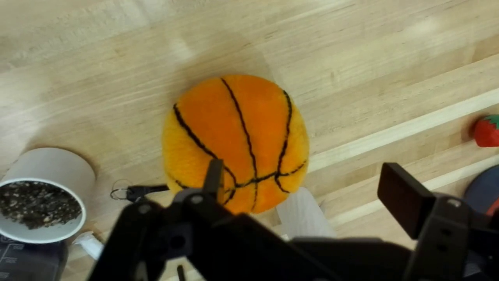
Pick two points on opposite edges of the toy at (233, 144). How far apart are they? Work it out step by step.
True span ≈ 12.4 cm
Edge pixels: (163, 144), (308, 144)
Span in pixels = 308 - 163 = 145 px
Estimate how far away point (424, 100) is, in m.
0.365
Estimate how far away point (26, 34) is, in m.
0.232
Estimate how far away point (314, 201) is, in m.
0.375
